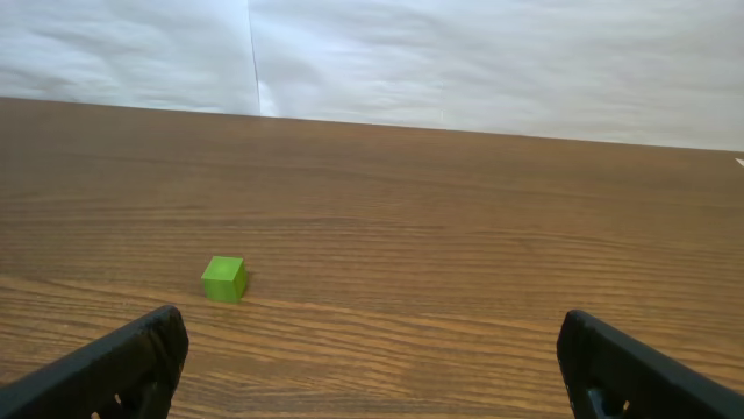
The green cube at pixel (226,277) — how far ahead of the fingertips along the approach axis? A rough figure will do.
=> approximately 0.17 m
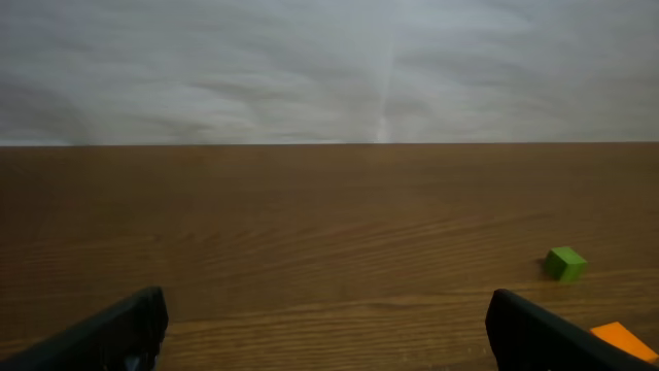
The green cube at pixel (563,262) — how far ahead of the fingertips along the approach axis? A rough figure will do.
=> approximately 0.24 m
